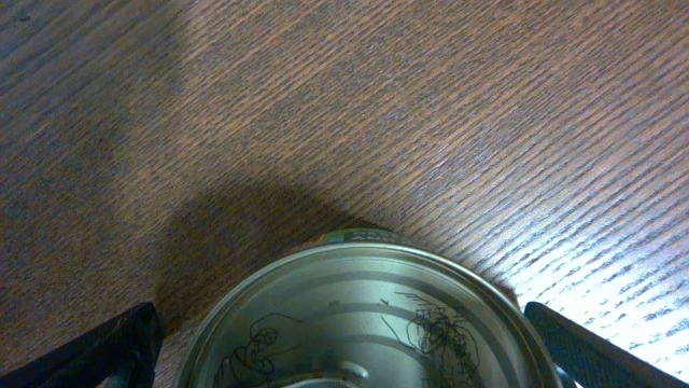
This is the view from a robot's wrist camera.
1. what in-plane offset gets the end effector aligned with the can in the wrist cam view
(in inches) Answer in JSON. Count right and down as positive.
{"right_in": 0.2, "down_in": -0.8}
